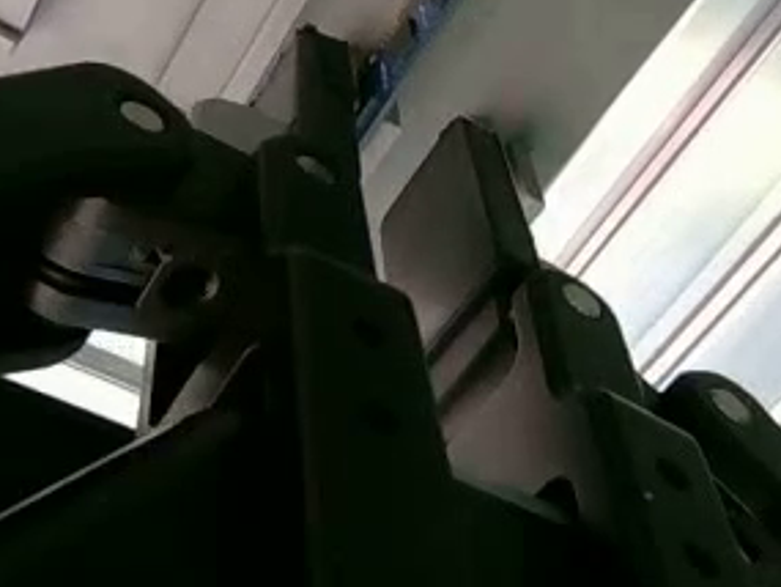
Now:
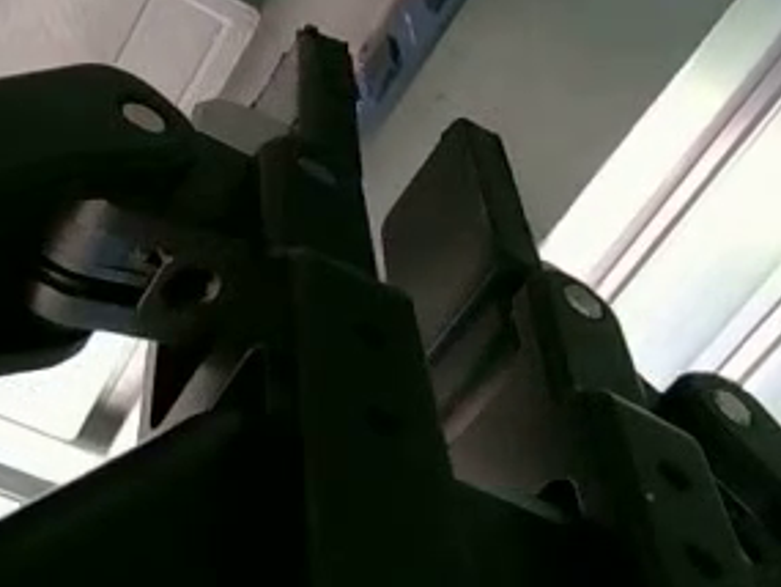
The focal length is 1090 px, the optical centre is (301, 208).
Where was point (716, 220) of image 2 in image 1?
[732, 131]
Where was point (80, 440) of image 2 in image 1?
hidden
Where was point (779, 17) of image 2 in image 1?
out of view
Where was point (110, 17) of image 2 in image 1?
out of view
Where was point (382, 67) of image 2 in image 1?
out of view
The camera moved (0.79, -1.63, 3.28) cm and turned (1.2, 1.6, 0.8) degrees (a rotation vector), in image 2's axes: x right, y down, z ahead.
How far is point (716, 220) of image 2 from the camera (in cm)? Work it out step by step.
Match in image 1: (732, 131)
Lens distortion: small
Corrected for the turn = (732, 131) rotated by (-1.2, -1.6, -0.8) degrees = (696, 149)
Parallax in y = 149 - 220 = -71 px
Pixels from centre = 149 - 208 = -59 px
Depth = (focal length × move down - pixels from centre × move ahead) / parallax = (1090 × (-1.63) - (-59) × 3.28) / (-71) = (-1776.7 - (-193.52)) / (-71) = -1583.18 / (-71) = 22.3 cm
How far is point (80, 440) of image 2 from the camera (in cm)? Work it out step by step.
Match in image 1: hidden, so can't triangulate
Depth ≈ 25.4 cm
